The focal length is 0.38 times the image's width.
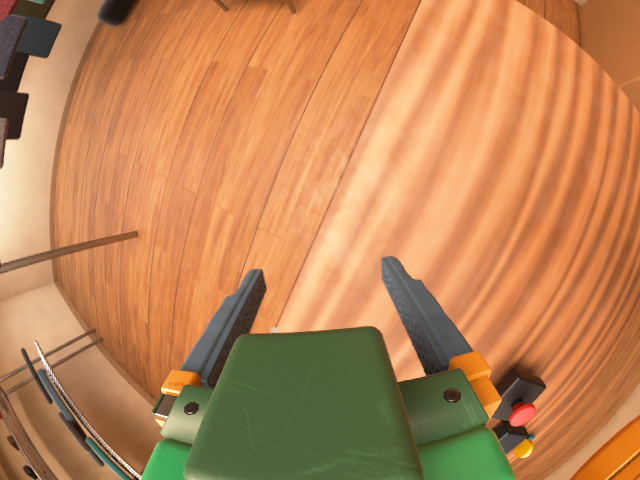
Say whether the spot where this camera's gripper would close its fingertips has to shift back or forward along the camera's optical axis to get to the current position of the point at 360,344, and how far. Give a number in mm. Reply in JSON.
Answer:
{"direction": "back", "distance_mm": 125}

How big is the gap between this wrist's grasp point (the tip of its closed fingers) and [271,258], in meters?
1.042

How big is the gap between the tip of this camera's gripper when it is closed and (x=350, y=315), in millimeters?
184

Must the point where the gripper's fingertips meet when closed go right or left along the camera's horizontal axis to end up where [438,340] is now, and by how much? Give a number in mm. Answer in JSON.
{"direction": "right", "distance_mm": 42}

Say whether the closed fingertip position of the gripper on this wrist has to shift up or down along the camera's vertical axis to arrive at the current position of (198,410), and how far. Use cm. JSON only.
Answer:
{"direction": "down", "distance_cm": 2.1}

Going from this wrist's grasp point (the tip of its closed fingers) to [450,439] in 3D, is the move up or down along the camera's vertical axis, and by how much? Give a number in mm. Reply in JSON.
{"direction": "down", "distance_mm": 19}

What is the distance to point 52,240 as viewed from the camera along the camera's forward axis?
201.3 centimetres

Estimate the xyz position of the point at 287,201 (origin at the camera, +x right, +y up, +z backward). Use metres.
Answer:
(-0.148, 0.176, -1.108)

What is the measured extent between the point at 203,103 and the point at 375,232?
4.363 ft

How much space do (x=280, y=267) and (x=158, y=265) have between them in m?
0.926

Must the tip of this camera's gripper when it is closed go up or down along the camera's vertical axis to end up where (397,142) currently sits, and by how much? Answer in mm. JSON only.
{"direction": "up", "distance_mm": 142}

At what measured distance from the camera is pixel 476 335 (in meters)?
0.287

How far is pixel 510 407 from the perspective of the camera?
0.803 ft

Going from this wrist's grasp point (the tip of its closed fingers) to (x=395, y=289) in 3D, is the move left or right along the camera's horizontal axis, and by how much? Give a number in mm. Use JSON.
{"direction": "right", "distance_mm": 40}

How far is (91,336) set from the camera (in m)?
2.007

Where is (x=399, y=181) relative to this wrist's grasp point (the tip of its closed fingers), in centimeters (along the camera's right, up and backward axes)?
(9.4, 9.4, -11.4)

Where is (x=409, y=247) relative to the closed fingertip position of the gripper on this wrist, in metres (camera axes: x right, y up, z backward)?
(0.109, 0.014, -0.125)

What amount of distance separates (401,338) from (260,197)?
97.4cm

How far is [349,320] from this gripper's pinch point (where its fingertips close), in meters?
0.188

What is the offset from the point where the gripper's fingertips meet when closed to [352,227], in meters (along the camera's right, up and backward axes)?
(0.039, 0.039, -0.138)
